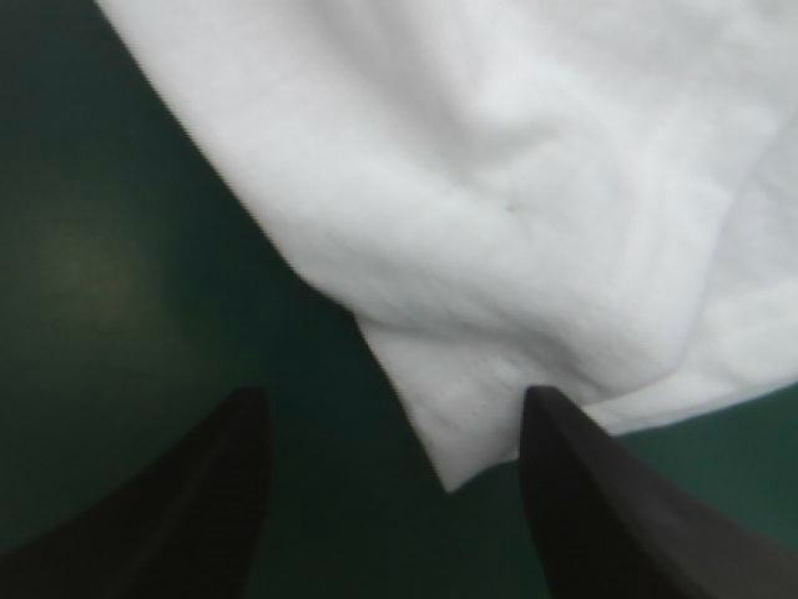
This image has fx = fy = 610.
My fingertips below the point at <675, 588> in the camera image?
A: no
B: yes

A

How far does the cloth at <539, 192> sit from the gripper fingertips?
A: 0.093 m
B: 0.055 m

B

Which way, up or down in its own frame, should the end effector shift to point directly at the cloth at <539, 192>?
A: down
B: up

B

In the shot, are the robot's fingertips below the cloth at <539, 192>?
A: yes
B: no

A

